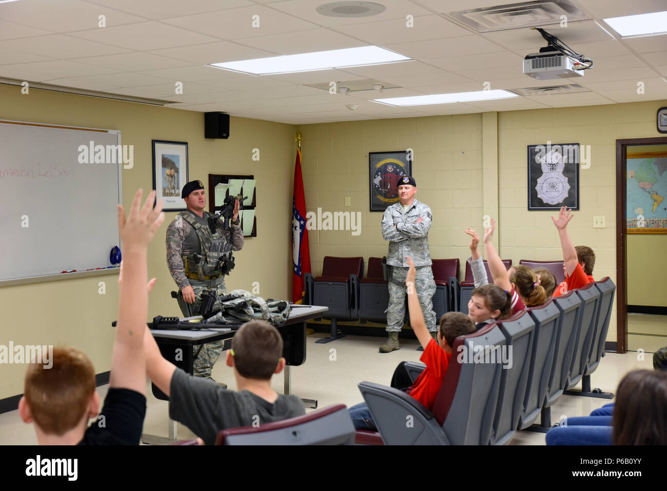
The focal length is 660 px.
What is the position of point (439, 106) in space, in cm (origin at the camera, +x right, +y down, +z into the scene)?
(111, -145, 698)

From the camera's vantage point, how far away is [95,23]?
3469 mm

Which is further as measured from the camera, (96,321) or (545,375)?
(96,321)

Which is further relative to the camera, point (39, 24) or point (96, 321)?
point (96, 321)

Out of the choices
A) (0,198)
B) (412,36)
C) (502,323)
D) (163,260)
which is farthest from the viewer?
(163,260)

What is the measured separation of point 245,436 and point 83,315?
443 centimetres

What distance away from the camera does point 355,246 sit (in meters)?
8.30

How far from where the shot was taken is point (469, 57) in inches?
177

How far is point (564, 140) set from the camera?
7168 millimetres

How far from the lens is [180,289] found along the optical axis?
5.34 m

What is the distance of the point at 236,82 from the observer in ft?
17.3

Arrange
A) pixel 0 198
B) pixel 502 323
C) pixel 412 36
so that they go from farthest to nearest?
pixel 0 198, pixel 412 36, pixel 502 323

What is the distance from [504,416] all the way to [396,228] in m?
3.88

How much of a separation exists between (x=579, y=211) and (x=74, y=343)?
519 cm

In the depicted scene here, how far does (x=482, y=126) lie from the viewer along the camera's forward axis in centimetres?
754

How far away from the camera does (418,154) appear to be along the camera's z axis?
7.89 metres

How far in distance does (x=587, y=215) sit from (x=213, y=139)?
4081 mm

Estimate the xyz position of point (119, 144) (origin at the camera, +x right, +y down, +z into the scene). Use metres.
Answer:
(-1.93, -0.91, 6.02)

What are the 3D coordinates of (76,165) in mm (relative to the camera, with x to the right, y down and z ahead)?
(-2164, -669, 5594)

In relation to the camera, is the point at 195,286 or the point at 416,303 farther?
the point at 195,286

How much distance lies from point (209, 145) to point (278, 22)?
370cm

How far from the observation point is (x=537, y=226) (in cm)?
732

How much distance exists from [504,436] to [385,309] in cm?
405
